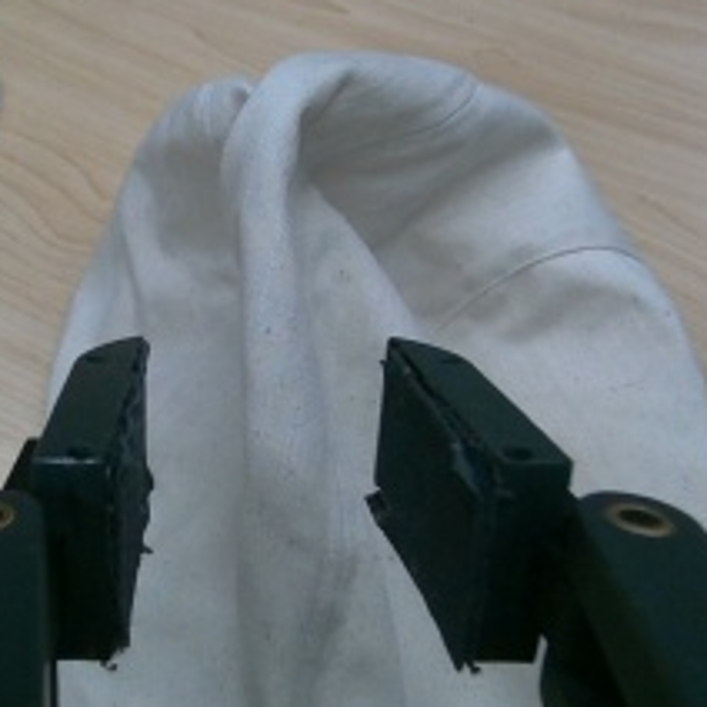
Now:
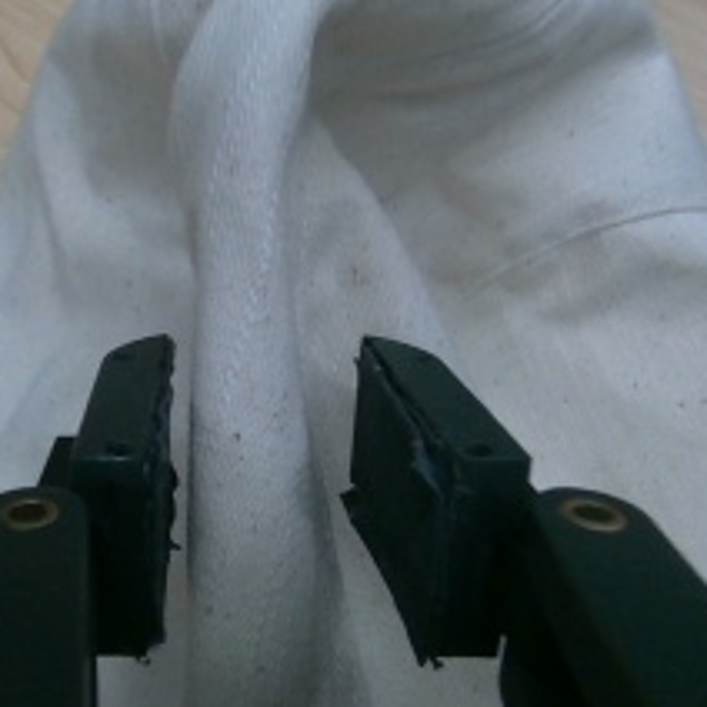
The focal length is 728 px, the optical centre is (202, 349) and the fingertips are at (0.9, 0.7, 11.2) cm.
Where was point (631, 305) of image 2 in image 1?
[566, 321]
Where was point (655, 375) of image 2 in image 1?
[591, 370]
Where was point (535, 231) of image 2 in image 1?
[484, 270]
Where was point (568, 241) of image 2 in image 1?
[510, 276]
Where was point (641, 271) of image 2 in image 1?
[567, 294]
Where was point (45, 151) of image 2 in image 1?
[129, 228]
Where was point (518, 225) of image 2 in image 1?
[471, 267]
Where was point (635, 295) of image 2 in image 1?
[567, 313]
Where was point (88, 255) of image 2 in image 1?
[160, 298]
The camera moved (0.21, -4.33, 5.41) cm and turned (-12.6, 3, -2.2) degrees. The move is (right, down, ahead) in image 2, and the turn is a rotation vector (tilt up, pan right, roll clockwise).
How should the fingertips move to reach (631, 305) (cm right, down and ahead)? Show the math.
In image 1: (566, 321)
Lens distortion: small
Corrected for the turn = (566, 321) rotated by (12.6, -3, 2.2) degrees = (534, 173)
Shift in y = 173 - 305 = -132 px
Pixels from centre = 173 - 349 = -176 px
Depth = (focal length * move down - pixels from centre * move ahead) / shift = (728 * (-4.33) - (-176) * 5.41) / (-132) = (-3152.24 - (-952.16)) / (-132) = -2200.08 / (-132) = 16.7 cm
Right of the camera ~ 10.0 cm
Down from the camera ~ -1.0 cm
Offset = (right, down, depth) - fingertips = (10.0, -1.0, 16.7) - (0.9, 0.7, 11.2) = (9.1, -1.7, 5.5) cm
If I closed now, would that point be between the fingertips? no
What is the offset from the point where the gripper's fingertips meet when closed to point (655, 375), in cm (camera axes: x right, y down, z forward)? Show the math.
In image 1: (591, 370)
Lens distortion: small
Corrected for the turn = (591, 370) rotated by (12.6, -3, 2.2) degrees = (551, 224)
Shift in y = 224 - 375 = -151 px
Pixels from centre = 224 - 349 = -125 px
Depth = (focal length * move down - pixels from centre * move ahead) / shift = (728 * (-4.33) - (-125) * 5.41) / (-151) = (-3152.24 - (-676.25)) / (-151) = -2475.99 / (-151) = 16.4 cm
Right of the camera = (x - centre x) * depth / focal length = (655 - 202) * 16.4 / 728 = 10.2 cm
Down from the camera = (y - centre y) * depth / focal length = (375 - 349) * 16.4 / 728 = 0.6 cm
Offset = (right, down, depth) - fingertips = (10.2, 0.6, 16.4) - (0.9, 0.7, 11.2) = (9.3, -0.1, 5.2) cm
If I closed now, would that point be between the fingertips? no
